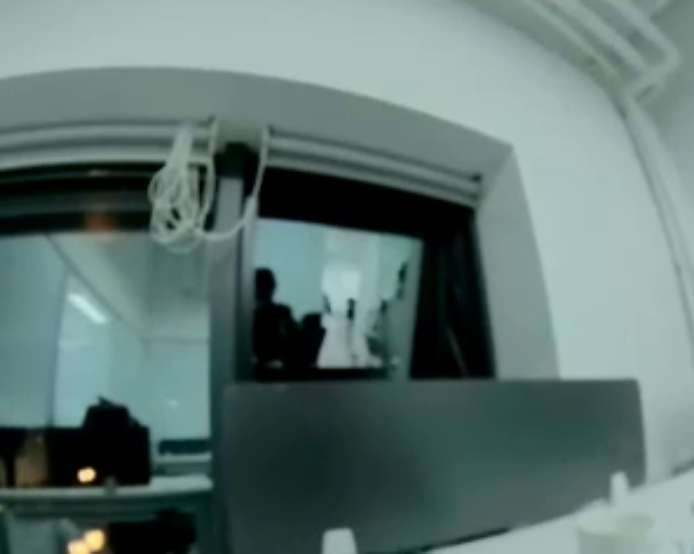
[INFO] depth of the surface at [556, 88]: 1447 mm
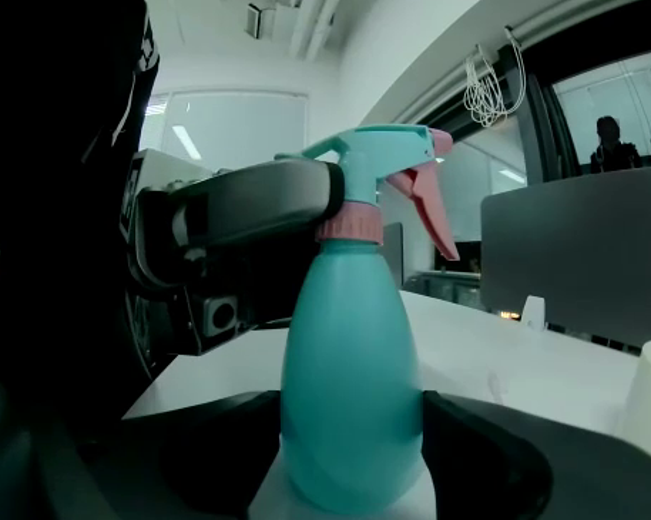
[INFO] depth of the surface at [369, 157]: 89 mm
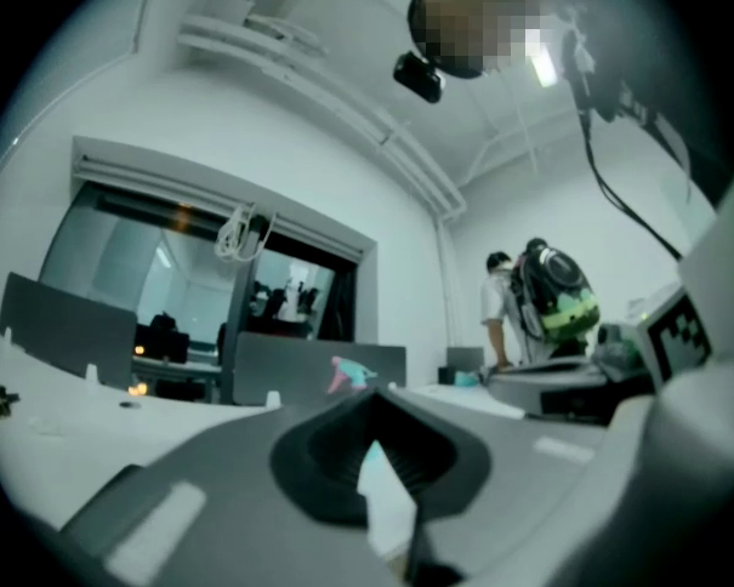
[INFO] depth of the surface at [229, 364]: 747 mm
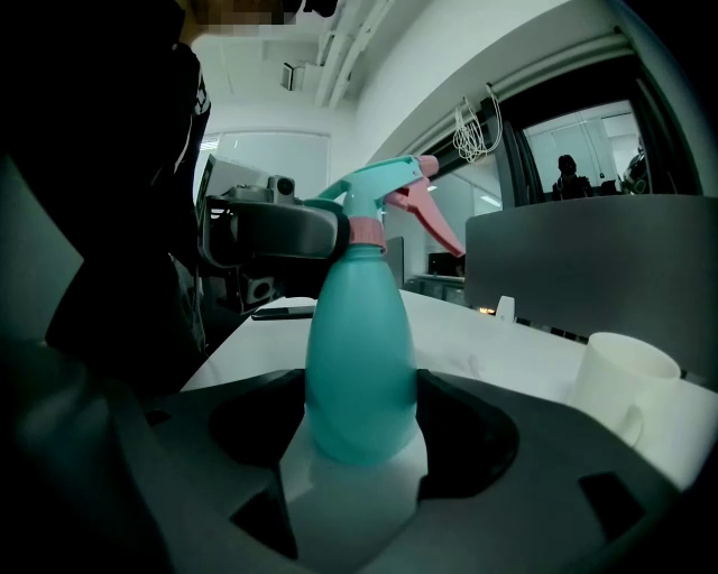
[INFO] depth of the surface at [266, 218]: 81 mm
